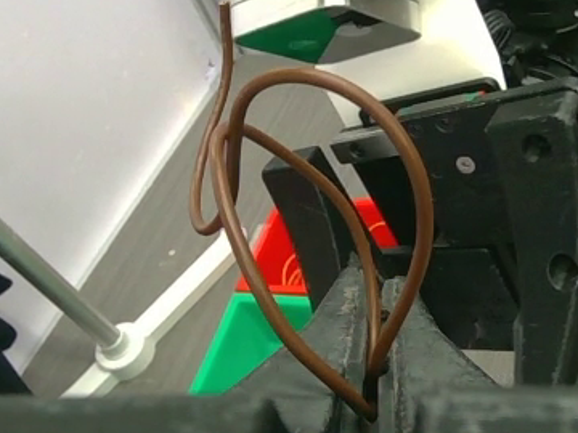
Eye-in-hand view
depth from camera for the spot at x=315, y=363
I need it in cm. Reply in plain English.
The camera is 8.9 cm from the spot at x=315, y=363.

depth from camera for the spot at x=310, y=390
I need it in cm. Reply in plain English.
The camera is 8.4 cm from the spot at x=310, y=390.

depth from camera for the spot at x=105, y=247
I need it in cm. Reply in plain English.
The camera is 94.5 cm from the spot at x=105, y=247.

